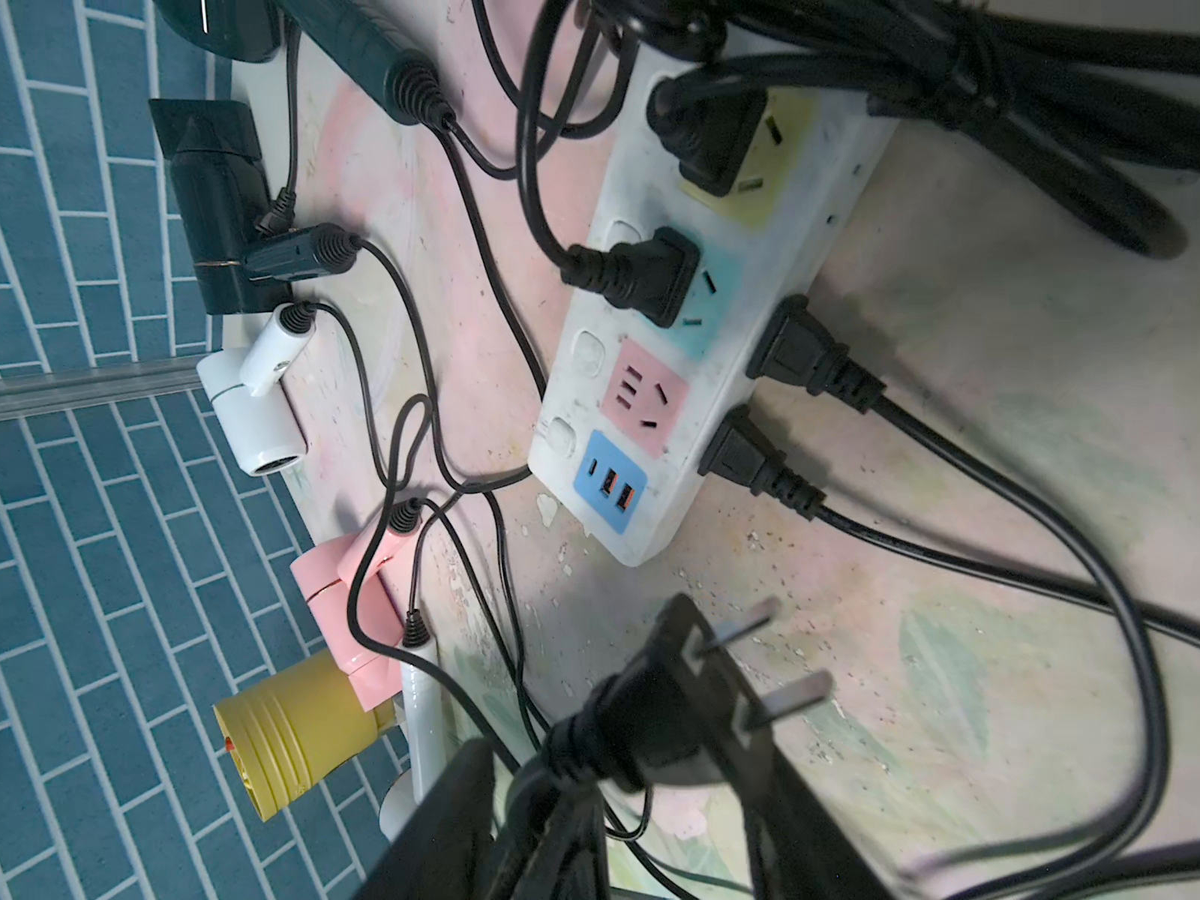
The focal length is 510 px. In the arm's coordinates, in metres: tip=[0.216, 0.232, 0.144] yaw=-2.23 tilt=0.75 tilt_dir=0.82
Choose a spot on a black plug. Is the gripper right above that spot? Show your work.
Black plug: pixel (799, 354)
Going straight down, the gripper lands at: (842, 512)
Offset right in the picture ≈ -0.019 m
Offset up in the picture ≈ 0.050 m
Picture right, in the arm's axes = (cos(yaw), sin(yaw)) = (cos(-2.23), sin(-2.23)) = (-0.612, -0.790)
Picture up, in the arm's axes = (-sin(yaw), cos(yaw)) = (0.790, -0.612)
Move = offset right · picture right + offset up · picture up = -0.019 · (-0.612, -0.790) + 0.050 · (0.790, -0.612) = (0.051, -0.016) m
New position = tip + move = (0.216, 0.232) + (0.051, -0.016) = (0.267, 0.216) m
Distance to move = √(0.051² + (-0.016)²) = 0.053 m
Lined up (within 0.02 m)? 0.053 ≥ 0.02, so no
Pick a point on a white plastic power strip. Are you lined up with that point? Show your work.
White plastic power strip: pixel (644, 385)
Going straight down, the gripper lands at: (842, 512)
Offset right in the picture ≈ -0.072 m
Offset up in the picture ≈ 0.033 m
Picture right, in the arm's axes = (cos(yaw), sin(yaw)) = (cos(-2.23), sin(-2.23)) = (-0.612, -0.790)
Picture up, in the arm's axes = (-sin(yaw), cos(yaw)) = (0.790, -0.612)
Move = offset right · picture right + offset up · picture up = -0.072 · (-0.612, -0.790) + 0.033 · (0.790, -0.612) = (0.070, 0.037) m
New position = tip + move = (0.216, 0.232) + (0.070, 0.037) = (0.286, 0.269) m
Distance to move = √(0.070² + 0.037²) = 0.079 m
Lined up (within 0.02 m)? 0.079 ≥ 0.02, so no
